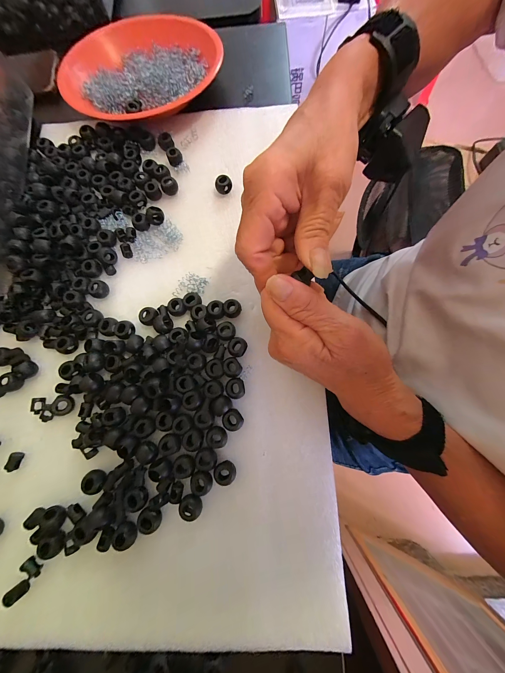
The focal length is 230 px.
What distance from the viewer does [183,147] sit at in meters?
0.270

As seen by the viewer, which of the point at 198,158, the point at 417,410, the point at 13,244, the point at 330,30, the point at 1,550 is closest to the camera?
the point at 417,410

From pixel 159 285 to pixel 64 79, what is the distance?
279 millimetres

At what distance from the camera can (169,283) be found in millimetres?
233

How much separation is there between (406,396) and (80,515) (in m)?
0.265

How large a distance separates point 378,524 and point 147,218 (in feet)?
3.807

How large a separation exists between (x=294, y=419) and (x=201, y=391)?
8.6 cm

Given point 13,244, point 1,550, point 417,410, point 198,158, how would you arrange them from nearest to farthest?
point 417,410 < point 1,550 < point 13,244 < point 198,158

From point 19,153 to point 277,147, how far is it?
1.029ft

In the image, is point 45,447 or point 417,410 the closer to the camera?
point 417,410

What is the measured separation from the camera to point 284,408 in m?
0.211

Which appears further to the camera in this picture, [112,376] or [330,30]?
[330,30]

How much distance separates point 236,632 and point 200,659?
1.13 inches

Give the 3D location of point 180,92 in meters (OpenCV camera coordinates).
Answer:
(-0.084, -0.286, 0.274)

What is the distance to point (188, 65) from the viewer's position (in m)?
0.296

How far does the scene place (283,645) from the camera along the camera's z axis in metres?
0.170

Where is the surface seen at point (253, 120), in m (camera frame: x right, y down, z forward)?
(0.001, -0.254, 0.276)

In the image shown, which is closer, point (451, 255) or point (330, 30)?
point (451, 255)

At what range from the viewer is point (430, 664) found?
13.91 inches

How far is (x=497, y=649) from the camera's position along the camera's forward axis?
0.486 metres

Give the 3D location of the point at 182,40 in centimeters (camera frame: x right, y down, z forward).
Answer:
(-9.1, -38.6, 30.6)

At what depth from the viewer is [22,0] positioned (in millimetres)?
325

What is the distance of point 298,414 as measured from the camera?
209mm
